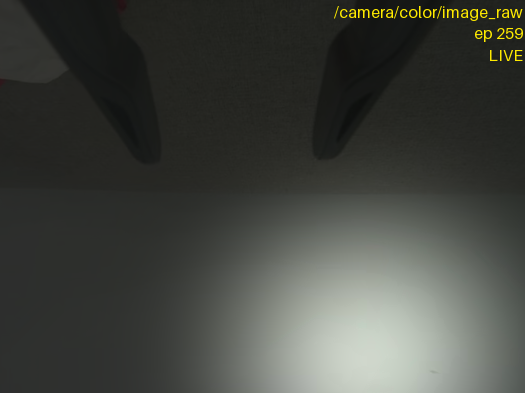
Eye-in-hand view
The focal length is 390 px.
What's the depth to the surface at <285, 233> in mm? Depth: 619 millimeters.
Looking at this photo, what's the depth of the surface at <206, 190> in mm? Around 458 millimeters.
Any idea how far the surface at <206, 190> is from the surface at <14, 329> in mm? Just about 417 millimeters.
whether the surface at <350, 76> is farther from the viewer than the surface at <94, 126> No.
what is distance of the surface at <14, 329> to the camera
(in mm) 582 millimeters, roughly.
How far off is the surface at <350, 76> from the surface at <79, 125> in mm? I'd say 325 millimeters.
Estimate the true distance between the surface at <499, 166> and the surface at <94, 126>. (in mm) Somewhere around 384 millimeters.
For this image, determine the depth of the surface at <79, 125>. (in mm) The camera is 340 millimeters from the surface at <79, 125>.
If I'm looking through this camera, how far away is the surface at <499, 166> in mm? Looks like 385 millimeters.
